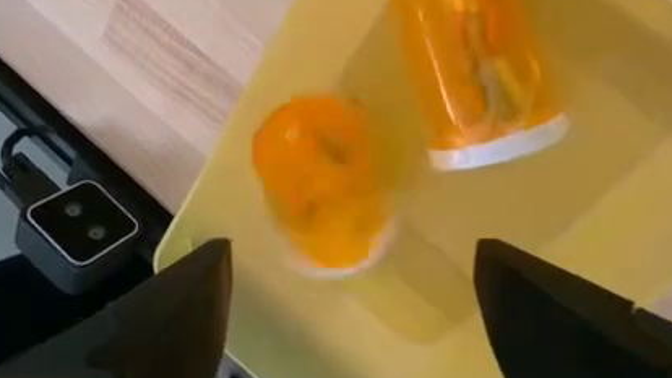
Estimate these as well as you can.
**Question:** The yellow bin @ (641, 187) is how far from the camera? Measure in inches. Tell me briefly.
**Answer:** The scene depth at the yellow bin @ (641, 187) is 7.6 inches.

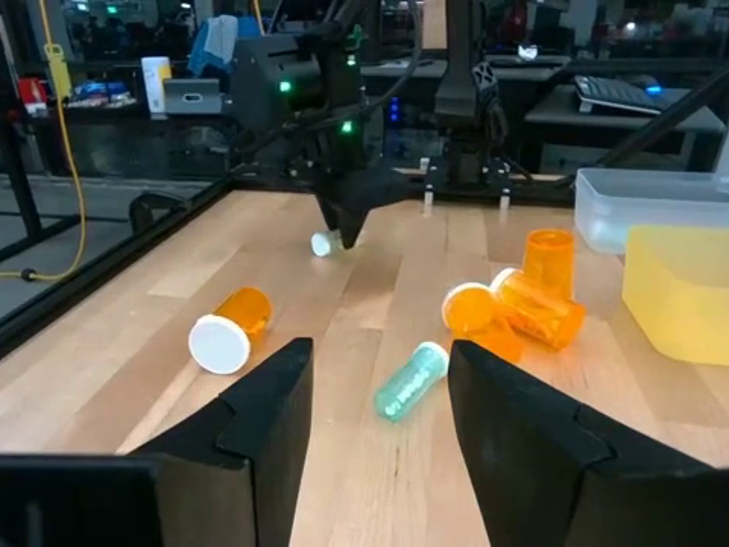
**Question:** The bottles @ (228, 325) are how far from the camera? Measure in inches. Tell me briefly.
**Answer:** The scene depth at the bottles @ (228, 325) is 13.6 inches.

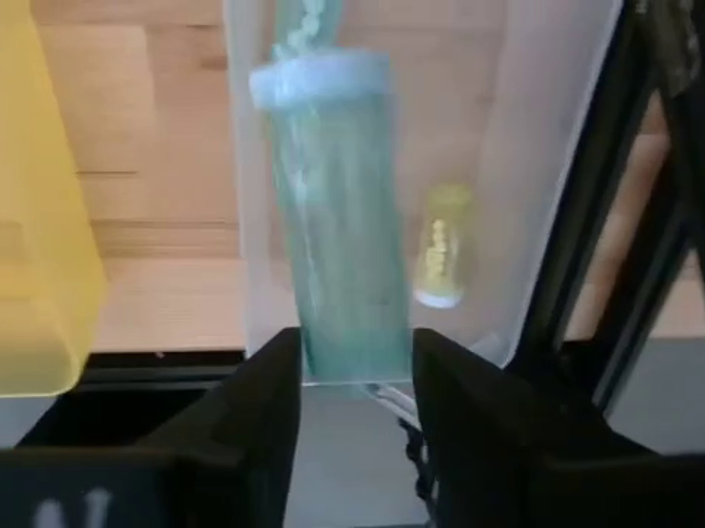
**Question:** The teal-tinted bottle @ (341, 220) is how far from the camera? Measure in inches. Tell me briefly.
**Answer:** The scene depth at the teal-tinted bottle @ (341, 220) is 3.4 inches.

